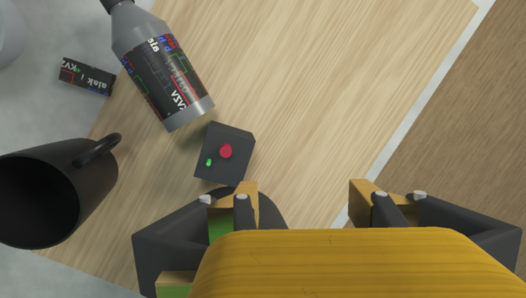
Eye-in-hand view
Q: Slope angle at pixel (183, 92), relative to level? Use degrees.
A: 22 deg
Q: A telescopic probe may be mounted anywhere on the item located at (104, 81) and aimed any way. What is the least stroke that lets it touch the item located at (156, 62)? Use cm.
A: 2.7 cm
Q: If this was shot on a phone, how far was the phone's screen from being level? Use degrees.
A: 15 deg
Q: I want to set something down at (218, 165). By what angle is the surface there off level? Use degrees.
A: 0 deg
